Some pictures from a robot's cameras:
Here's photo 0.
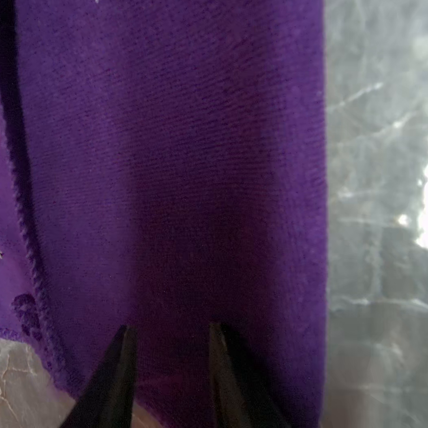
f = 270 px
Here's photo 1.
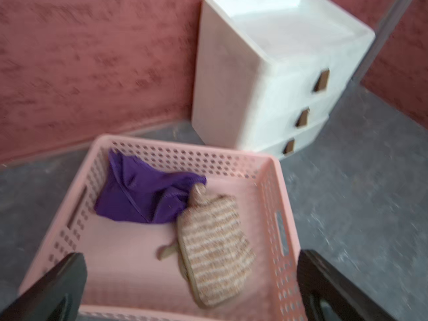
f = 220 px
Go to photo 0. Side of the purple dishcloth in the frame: left.
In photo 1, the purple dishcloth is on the left.
